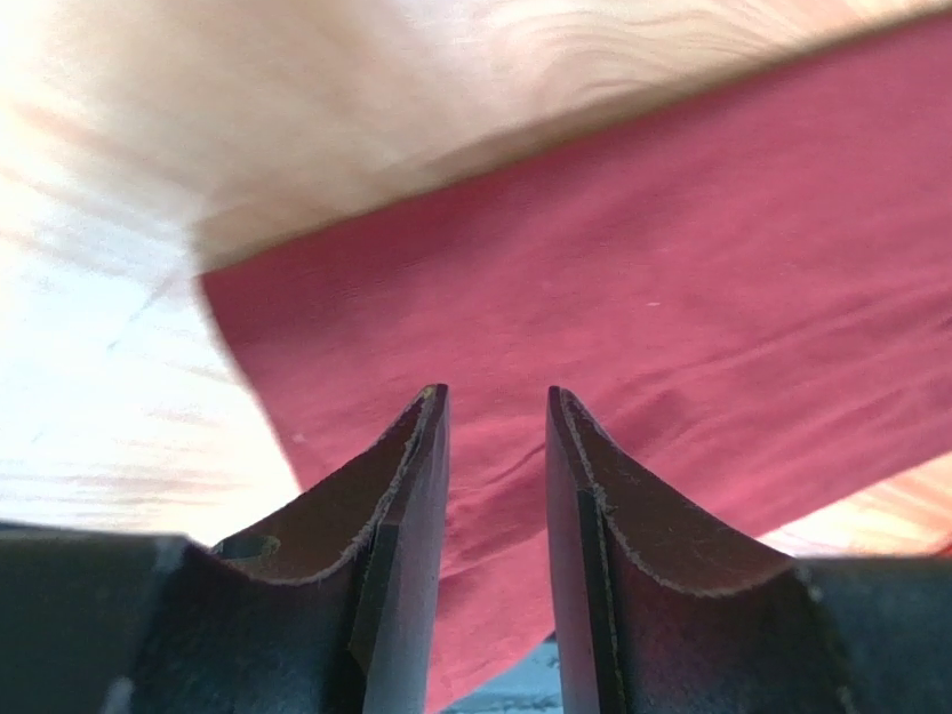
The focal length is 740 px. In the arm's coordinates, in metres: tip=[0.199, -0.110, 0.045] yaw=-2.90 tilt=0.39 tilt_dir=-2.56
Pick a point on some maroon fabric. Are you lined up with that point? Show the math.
Maroon fabric: pixel (848, 261)
Going straight down, the gripper lands at: (440, 289)
Error right in the image: about 0.130 m
Error up in the image: about -0.028 m, after correcting for the viewing angle (in raw pixels, the point is above the landing spot)
Image right, in the arm's axes = (cos(yaw), sin(yaw)) = (cos(-2.90), sin(-2.90)) = (-0.971, -0.239)
Image up, in the arm's axes = (-sin(yaw), cos(yaw)) = (0.239, -0.971)
Move = error right * image right + error up * image up = 0.130 * (-0.971, -0.239) + (-0.028) * (0.239, -0.971) = (-0.133, -0.004) m
Target = tip + move = (0.199, -0.110) + (-0.133, -0.004) = (0.066, -0.114) m
Distance to move = sqrt((-0.133)^2 + (-0.004)^2) = 0.133 m
Lined up (within 0.02 m)? 0.133 >= 0.02, so no
